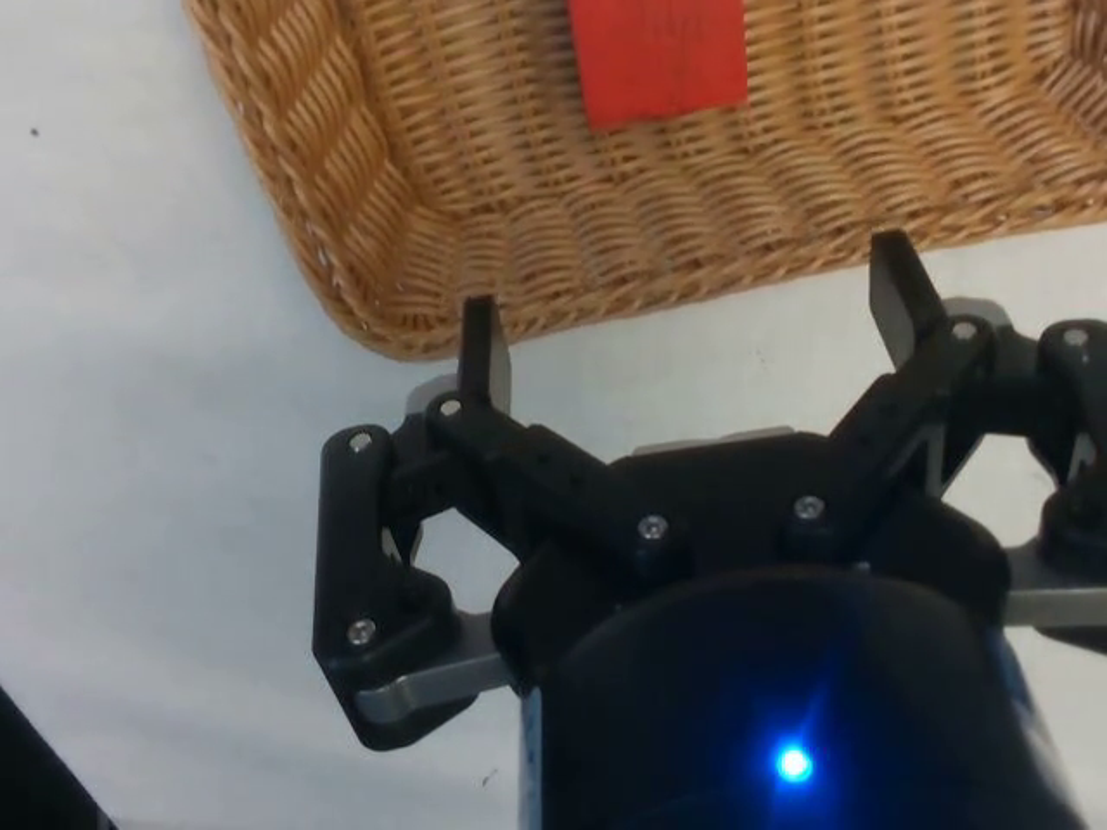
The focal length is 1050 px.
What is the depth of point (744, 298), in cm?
43.2
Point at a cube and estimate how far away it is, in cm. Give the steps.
Position in the image: (661, 56)
Endpoints: (578, 64), (746, 64)
Span in pixels = 746 - 578 = 168 px
True span ≈ 4.9 cm
Distance from the camera = focal length * true span / span in pixels = 1050 * 4.9 / 168 = 30.6 cm
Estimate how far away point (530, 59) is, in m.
0.363
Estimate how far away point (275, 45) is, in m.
0.327
